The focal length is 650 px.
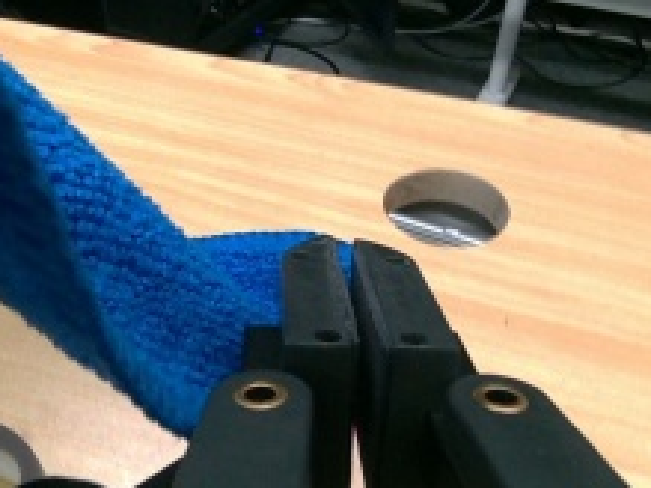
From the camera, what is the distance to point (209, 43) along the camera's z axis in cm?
155.0

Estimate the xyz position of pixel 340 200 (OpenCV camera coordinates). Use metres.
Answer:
(0.006, -0.017, 0.268)

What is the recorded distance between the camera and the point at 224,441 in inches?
2.46

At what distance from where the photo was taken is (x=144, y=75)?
0.347 meters

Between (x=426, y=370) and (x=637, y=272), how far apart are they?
0.192m

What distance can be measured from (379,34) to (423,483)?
149.7 centimetres

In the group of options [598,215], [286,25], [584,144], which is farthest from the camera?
[286,25]

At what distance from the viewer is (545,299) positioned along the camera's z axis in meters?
0.229

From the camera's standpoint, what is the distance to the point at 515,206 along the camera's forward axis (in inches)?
10.50

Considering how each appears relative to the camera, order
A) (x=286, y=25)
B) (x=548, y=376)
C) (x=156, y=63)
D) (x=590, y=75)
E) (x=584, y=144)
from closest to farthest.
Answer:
(x=548, y=376) → (x=584, y=144) → (x=156, y=63) → (x=590, y=75) → (x=286, y=25)

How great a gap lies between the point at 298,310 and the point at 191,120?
0.245 metres

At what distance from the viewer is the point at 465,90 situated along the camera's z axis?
1607mm

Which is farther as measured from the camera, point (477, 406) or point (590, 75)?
point (590, 75)

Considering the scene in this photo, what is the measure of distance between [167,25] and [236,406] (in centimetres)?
156.0

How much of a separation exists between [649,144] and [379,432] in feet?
0.891

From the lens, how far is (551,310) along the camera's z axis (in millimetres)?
225

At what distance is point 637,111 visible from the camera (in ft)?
5.055

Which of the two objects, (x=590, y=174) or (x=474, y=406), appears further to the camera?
(x=590, y=174)

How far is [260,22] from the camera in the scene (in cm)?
172.0

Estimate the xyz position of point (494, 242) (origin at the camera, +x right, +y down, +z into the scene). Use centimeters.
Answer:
(6.4, 0.0, 25.1)

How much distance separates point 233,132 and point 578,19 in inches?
68.62

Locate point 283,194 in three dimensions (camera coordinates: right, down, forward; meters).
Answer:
(-0.018, -0.020, 0.271)

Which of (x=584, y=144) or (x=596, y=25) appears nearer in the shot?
(x=584, y=144)
